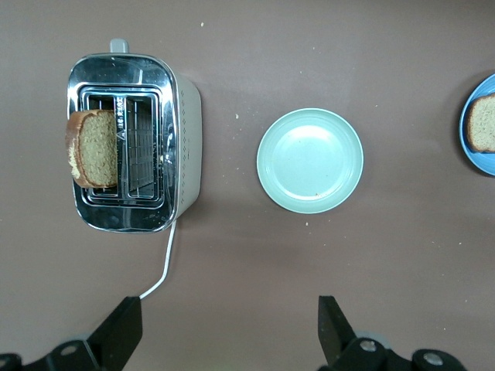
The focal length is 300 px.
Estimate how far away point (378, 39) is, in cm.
54.1
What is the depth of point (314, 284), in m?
0.628
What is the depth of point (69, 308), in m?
0.660
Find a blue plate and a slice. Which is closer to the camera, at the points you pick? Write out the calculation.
Blue plate: at (310, 151), depth ~ 57.4 cm
Slice: at (91, 131), depth ~ 38.4 cm
Compare the depths: 38.4 < 57.4
Closer: slice
